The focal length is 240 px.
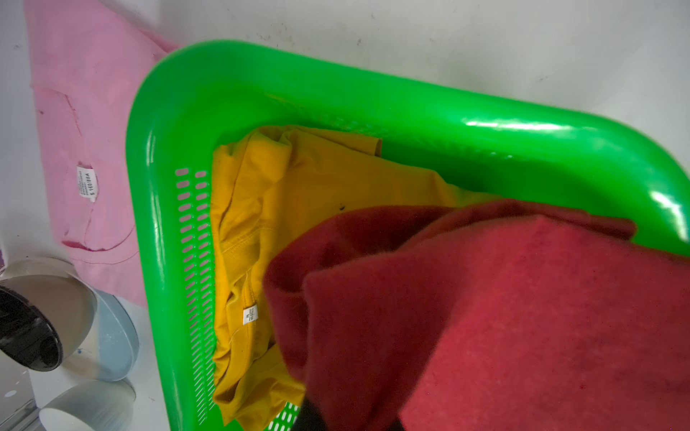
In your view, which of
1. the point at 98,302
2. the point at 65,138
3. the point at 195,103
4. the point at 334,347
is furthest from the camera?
the point at 98,302

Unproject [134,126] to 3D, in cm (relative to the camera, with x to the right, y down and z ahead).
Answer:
(-9.8, -3.8, 11.3)

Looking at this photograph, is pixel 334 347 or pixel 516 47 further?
pixel 516 47

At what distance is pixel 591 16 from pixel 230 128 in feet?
0.738

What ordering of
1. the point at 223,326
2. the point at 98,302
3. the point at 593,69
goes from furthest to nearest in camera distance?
the point at 98,302
the point at 223,326
the point at 593,69

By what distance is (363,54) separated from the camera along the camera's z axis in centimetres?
17.4

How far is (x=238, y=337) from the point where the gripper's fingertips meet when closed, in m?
0.144

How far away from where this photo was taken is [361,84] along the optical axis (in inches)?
3.83

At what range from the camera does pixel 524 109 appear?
0.297ft

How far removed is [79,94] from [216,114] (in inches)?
7.97

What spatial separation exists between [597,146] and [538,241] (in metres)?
0.040

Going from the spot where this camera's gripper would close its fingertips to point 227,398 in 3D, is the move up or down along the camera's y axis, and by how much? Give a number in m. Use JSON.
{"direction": "down", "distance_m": 0.106}

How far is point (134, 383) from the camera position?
1.340 ft

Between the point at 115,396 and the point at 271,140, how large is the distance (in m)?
0.485

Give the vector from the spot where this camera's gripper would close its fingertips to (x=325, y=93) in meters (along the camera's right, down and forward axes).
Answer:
(-0.009, -0.098, 0.006)

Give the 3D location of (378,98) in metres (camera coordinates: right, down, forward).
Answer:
(0.014, -0.044, 0.098)

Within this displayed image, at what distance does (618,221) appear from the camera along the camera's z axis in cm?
9.4

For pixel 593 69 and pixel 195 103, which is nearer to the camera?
pixel 195 103

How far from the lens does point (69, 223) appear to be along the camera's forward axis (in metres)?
0.280

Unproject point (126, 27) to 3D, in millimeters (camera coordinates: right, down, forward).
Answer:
(-177, -140, 195)

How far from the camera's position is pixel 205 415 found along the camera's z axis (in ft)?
0.722

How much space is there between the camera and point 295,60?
9.9 cm

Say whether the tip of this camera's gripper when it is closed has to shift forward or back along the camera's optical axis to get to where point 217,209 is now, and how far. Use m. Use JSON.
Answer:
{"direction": "forward", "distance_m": 0.066}

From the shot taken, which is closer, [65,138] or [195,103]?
[195,103]

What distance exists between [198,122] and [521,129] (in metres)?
0.149

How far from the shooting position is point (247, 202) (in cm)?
15.4

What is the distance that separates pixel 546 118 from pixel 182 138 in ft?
0.534
